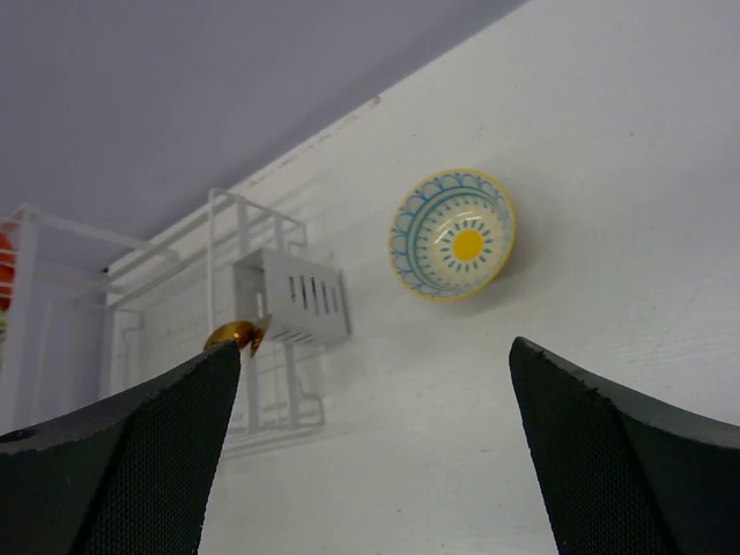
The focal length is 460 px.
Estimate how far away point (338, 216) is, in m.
0.561
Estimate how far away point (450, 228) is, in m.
0.453
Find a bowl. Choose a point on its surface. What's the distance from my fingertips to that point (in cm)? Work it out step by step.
Where the fingertips would meet: at (374, 339), depth ≈ 14.9 cm
Bowl: at (453, 230), depth ≈ 45.1 cm
Ahead = object depth − fingertip depth = 45.1 − 14.9 = 30.2 cm
Right of the fingertips ≈ 7.5 cm
Down from the fingertips ≈ -7.1 cm
Straight-line distance = √(ahead² + right² + down²) = √(30.2² + 7.5² + (-7.1)²) = 31.9 cm
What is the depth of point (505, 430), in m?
0.393
